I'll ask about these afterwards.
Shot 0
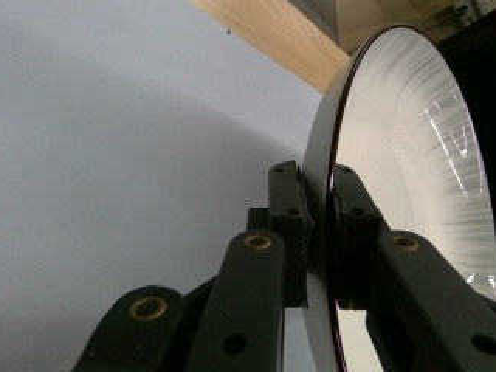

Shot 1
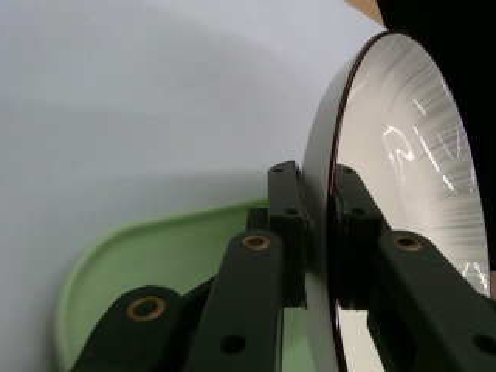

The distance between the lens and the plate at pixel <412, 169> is 185mm.
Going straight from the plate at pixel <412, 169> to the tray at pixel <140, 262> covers 151mm.
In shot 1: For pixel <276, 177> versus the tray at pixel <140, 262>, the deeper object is the tray at pixel <140, 262>.
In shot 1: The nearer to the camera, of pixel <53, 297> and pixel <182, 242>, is pixel <53, 297>.
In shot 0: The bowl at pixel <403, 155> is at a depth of 181mm.
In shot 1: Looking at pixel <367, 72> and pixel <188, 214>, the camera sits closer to pixel <367, 72>.
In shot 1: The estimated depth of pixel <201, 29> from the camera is 218mm.
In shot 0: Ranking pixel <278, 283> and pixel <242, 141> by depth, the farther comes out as pixel <242, 141>.
